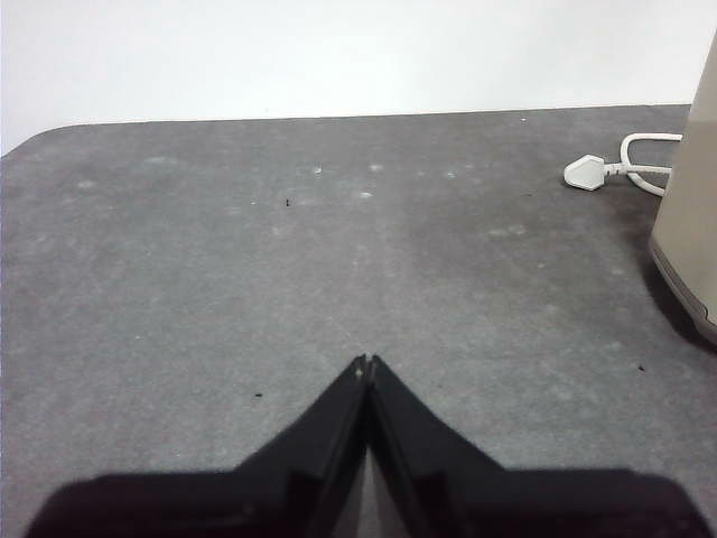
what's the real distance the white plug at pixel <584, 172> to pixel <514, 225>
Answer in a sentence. That's roughly 11.8 cm.
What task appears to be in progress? No clear task; the gripper is holding nothing visible.
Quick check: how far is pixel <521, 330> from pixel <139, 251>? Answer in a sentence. That's roughly 29.6 cm.
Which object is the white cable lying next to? The white cable is lying next to the beige object at the right edge.
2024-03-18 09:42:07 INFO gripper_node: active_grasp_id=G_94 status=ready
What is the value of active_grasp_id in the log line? The value of active_grasp_id is G_94.
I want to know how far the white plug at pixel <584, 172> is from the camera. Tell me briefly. About 49.7 cm.
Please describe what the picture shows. The picture shows a mostly bare dark grey surface against a white background, with dark gripper fingers at the bottom and a white plug with its cable beside a beige object at the right.
